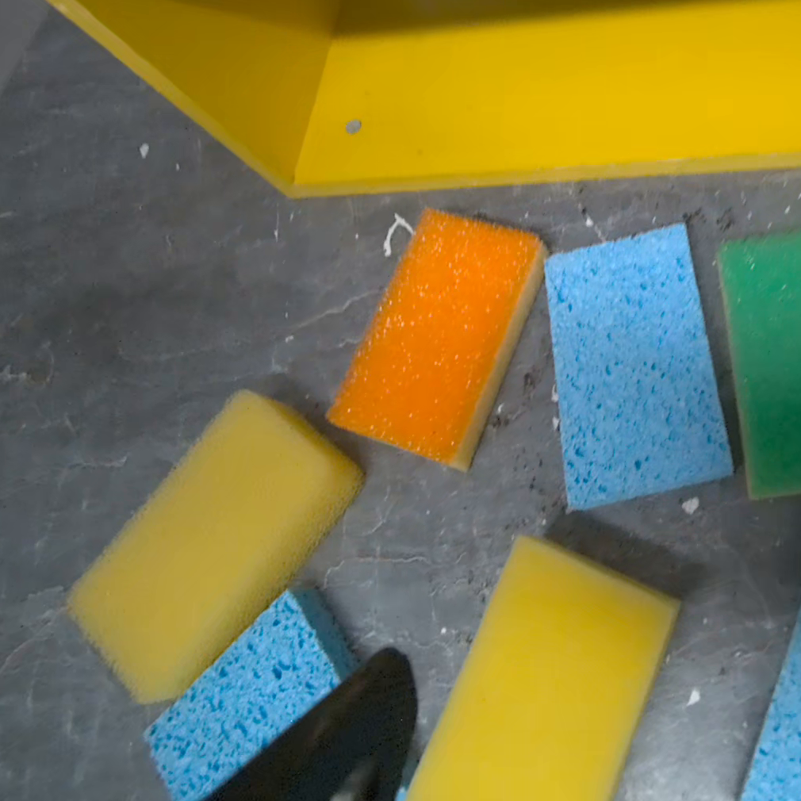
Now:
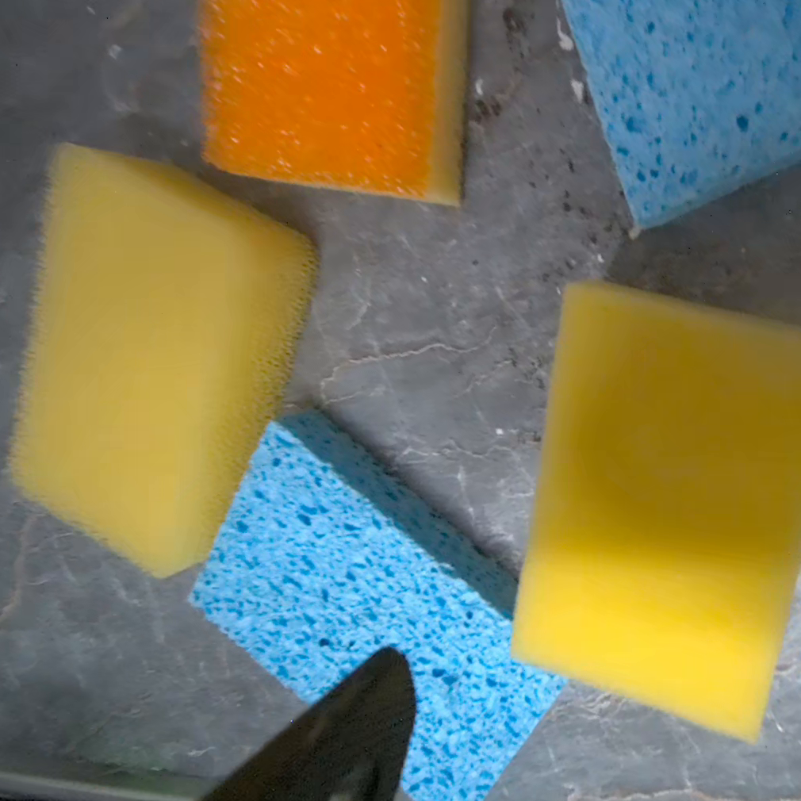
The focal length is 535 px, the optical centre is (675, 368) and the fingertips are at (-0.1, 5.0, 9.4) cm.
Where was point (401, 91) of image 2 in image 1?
[456, 407]
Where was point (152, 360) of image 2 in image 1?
[228, 530]
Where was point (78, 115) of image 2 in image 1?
[246, 366]
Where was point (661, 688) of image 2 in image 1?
out of view
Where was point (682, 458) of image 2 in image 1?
[561, 662]
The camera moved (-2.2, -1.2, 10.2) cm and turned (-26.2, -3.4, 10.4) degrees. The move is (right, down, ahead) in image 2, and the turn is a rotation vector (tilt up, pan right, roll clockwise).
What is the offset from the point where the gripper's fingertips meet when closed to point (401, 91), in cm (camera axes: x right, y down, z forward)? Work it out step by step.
In image 1: (456, 407)
Lens distortion: small, but non-square pixels can throw off triangulation
Depth by eye ~ 14.0 cm
Right of the camera ~ -7.2 cm
Down from the camera ~ -6.8 cm
Offset = (right, down, depth) - fingertips = (-7.2, -6.8, 14.0) - (-0.1, 5.0, 9.4) = (-7.1, -11.8, 4.6) cm
Between the fingers? no
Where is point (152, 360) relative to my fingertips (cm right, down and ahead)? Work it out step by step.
In image 1: (228, 530)
Lens distortion: small
Corrected for the turn = (228, 530) rotated by (26.2, 3.4, -10.4) degrees = (314, 347)
Shift in x = 314 - 152 = 162 px
Pixels from centre = 314 - 675 = -361 px
Depth = (focal length * move right - pixels from centre * move ahead) / shift = (535 * (-2.2) - (-361) * 10.2) / 162 = (-1177 - (-3682.2)) / 162 = 2505.2 / 162 = 15.5 cm
Right of the camera = (x - centre x) * depth / focal length = (152 - 675) * 15.5 / 535 = -15.2 cm
Down from the camera = (y - centre y) * depth / focal length = (360 - 368) * 15.5 / 535 = -0.2 cm
Offset = (right, down, depth) - fingertips = (-15.2, -0.2, 15.5) - (-0.1, 5.0, 9.4) = (-15.1, -5.2, 6.1) cm
Between the fingers? no
